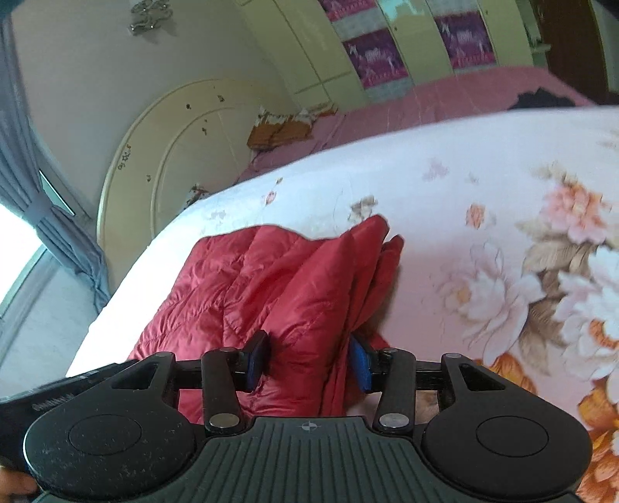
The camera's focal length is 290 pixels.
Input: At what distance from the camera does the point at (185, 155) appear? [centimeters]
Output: Around 108.9 centimeters.
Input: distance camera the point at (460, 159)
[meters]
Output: Estimated at 0.301 meters.
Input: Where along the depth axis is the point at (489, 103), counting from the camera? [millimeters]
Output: It's about 900 millimeters away.
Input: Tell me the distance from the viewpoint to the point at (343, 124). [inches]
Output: I'd say 59.3 inches.
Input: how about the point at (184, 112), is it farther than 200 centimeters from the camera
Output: No.
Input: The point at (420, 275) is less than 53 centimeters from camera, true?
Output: Yes.
